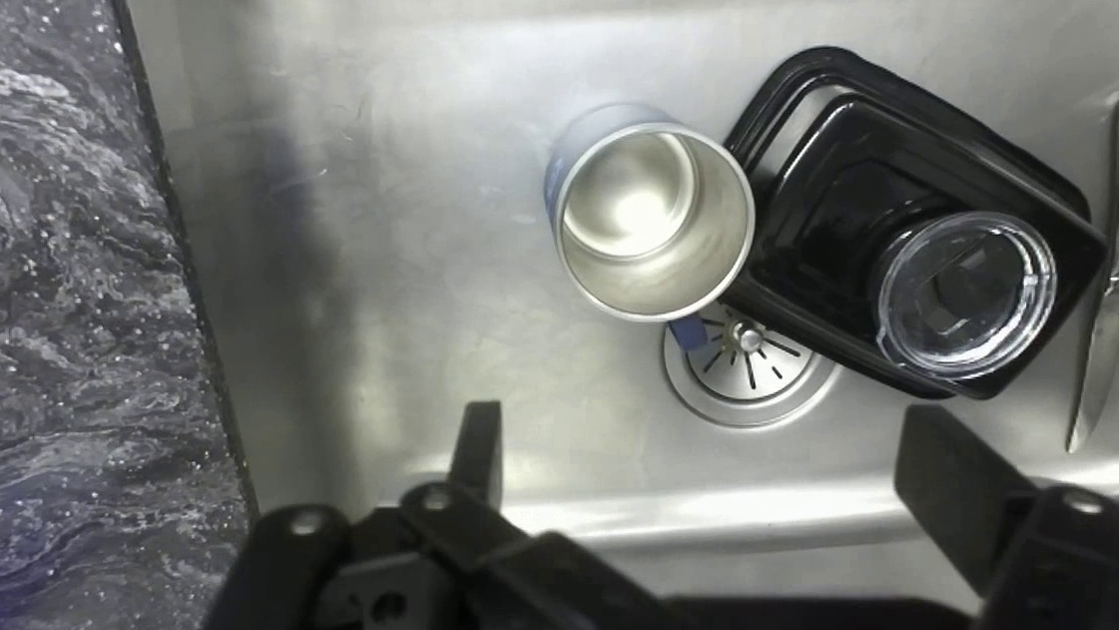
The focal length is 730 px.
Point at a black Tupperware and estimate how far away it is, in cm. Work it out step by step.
Pixel: (869, 160)
Endpoints: (727, 140), (1057, 329)
Apparent size = √((1057 - 727)² + (329 - 140)²) = 380 px
True size ≈ 20.4 cm
Distance = focal length · true size / apparent size = 730 · 20.4 / 380 = 39.2 cm
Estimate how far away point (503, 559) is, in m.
0.093
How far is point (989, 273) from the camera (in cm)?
37.9
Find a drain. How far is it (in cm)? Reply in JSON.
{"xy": [750, 377], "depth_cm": 46.8}
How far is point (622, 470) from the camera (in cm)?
48.4
